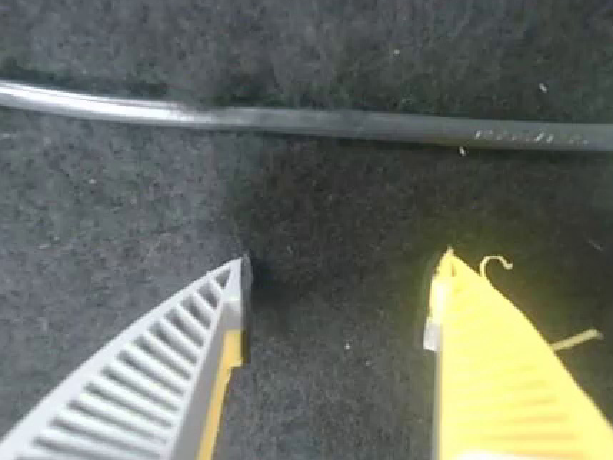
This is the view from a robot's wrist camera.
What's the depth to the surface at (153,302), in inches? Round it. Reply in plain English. 5 in, roughly.
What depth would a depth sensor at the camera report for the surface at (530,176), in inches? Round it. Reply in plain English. Roughly 5 in from the viewpoint.
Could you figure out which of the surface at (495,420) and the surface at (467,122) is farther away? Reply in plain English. It would be the surface at (467,122).
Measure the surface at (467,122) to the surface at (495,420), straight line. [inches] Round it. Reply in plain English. Roughly 2 in.
